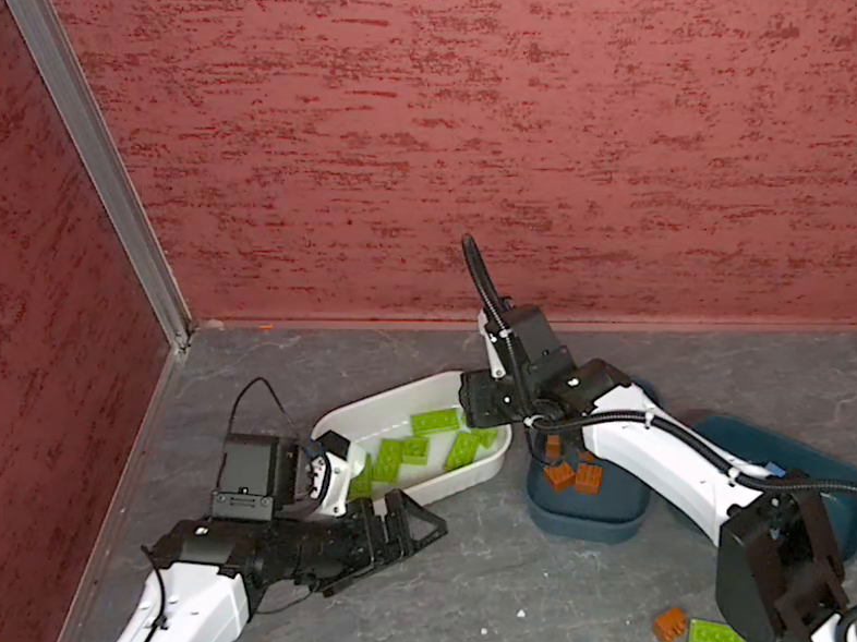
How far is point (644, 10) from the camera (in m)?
0.899
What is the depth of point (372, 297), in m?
1.248
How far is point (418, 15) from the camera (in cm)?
90.0
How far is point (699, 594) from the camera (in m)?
0.957
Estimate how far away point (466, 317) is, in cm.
128.7
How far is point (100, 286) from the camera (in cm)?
106.9
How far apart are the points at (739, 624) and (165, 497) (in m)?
0.763
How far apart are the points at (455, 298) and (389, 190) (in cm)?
22.1
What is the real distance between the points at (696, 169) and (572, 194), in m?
0.168
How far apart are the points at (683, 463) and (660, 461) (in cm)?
2.2
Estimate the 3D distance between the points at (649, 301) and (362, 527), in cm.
68.5
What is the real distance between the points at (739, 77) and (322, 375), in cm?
70.8
